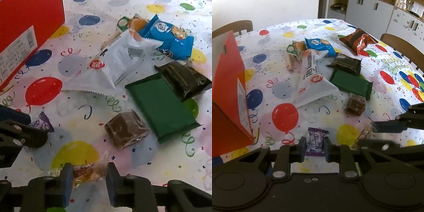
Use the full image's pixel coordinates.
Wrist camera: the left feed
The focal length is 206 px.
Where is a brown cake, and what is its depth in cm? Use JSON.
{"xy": [125, 130], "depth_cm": 17.8}
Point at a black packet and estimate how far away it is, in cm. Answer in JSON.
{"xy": [187, 78], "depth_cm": 21.2}
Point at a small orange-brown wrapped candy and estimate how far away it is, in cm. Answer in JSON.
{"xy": [87, 172], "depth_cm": 13.8}
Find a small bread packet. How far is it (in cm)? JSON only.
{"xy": [132, 24], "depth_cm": 28.0}
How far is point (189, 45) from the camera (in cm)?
26.0
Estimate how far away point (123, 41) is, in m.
0.222
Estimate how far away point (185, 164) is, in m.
0.176
